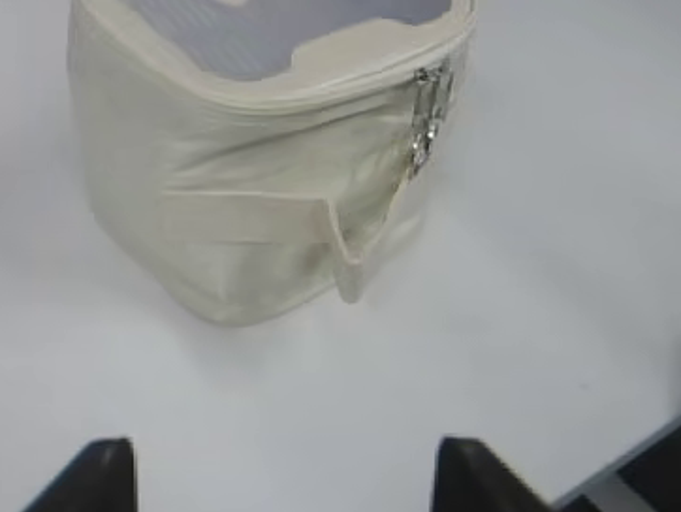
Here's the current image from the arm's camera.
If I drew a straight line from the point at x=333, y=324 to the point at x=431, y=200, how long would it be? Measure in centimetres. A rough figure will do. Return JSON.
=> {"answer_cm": 11}
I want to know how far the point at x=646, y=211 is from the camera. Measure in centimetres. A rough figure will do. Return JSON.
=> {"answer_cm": 54}
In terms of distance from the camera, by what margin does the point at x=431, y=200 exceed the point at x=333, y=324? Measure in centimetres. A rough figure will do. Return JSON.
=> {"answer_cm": 7}
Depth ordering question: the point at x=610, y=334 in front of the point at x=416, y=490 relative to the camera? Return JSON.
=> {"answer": false}
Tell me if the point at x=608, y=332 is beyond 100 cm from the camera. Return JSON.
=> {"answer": false}
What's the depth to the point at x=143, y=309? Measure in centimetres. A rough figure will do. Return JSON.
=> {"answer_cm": 45}
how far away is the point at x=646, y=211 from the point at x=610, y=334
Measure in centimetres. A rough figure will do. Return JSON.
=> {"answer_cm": 10}
